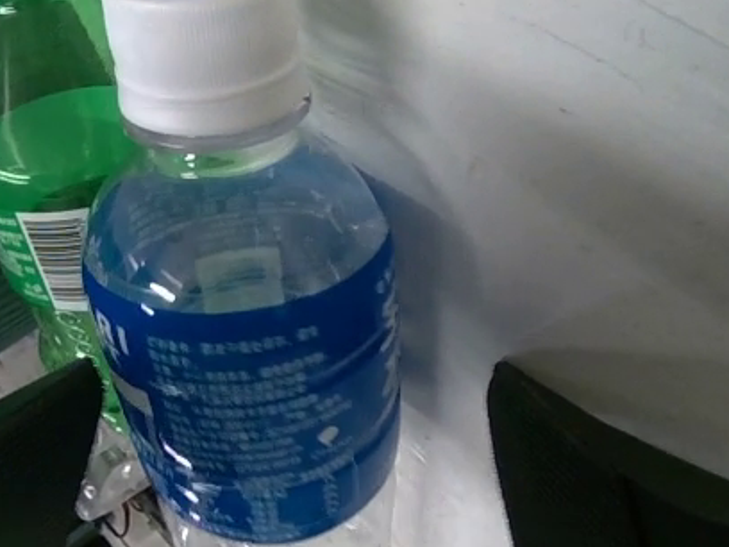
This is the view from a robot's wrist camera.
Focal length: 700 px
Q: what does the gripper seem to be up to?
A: it looks like it's moving in to grab a bottle.
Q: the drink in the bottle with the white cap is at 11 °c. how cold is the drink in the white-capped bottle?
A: 11 °c
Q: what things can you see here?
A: two plastic bottles, dark gripper fingers, a whitish surface, some wires
Q: What's the straight distance from the blue-labelled bottle at pixel (252, 369) over to the green bottle at pixel (38, 154)? Tell me briefly.
A: approx 0.073 m
Q: Depth of the blue-labelled bottle at pixel (252, 369) from the viewer? Tell me briefly.
A: Roughly 0.111 m from the viewpoint.
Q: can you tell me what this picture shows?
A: a close-up from a gripper camera of a clear plastic bottle with a blue label and white cap, next to a green bottle and a whitish surface.
